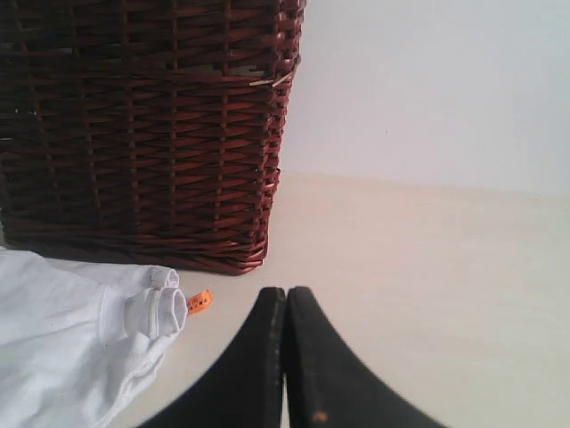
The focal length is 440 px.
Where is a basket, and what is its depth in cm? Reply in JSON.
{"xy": [143, 107], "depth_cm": 36.7}
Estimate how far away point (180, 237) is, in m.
0.436
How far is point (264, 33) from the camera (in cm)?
33.9
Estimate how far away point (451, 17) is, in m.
0.564
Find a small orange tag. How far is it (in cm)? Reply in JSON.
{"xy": [199, 302], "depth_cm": 39.8}
